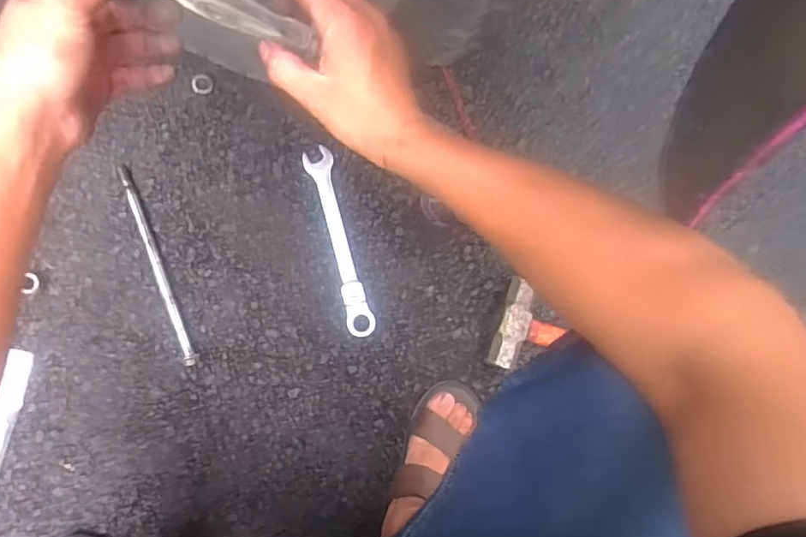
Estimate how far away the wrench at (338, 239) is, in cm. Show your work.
Opposite edges: (314, 147), (363, 338)
True size across the view ≈ 25.6 cm
Size in the image = √((363 - 314)² + (338 - 147)²) = 197 px
Focal length ≈ 530 px
Distance = focal length · true size / size in the image = 530 · 25.6 / 197 = 68.9 cm
